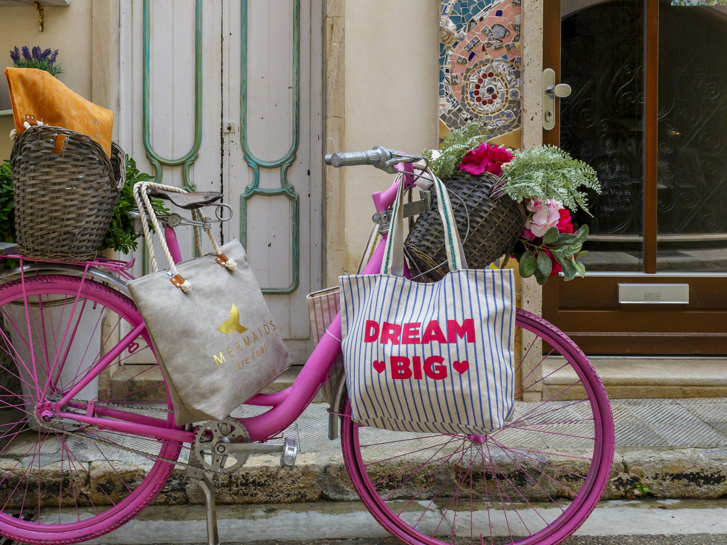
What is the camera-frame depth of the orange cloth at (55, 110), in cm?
231.1
